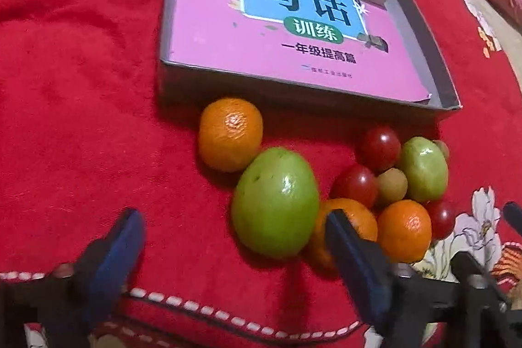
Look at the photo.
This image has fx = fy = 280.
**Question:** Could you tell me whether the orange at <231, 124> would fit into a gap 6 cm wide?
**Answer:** Yes.

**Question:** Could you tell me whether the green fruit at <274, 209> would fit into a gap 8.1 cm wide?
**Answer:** Yes.

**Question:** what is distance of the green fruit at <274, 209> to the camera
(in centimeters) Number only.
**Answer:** 12.2

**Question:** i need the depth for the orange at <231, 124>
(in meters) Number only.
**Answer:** 0.132

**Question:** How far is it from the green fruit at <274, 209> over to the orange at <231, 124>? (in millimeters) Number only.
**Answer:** 44

